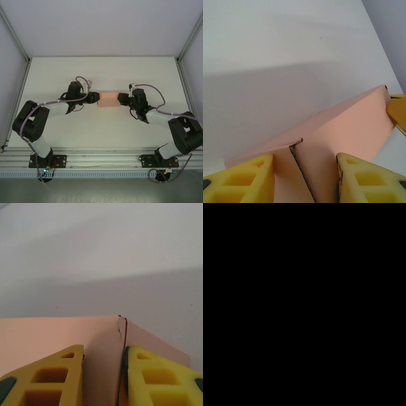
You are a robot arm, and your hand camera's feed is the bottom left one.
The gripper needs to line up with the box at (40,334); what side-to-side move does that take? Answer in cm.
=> left 4.0 cm
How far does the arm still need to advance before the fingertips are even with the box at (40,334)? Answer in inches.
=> 0.9 in
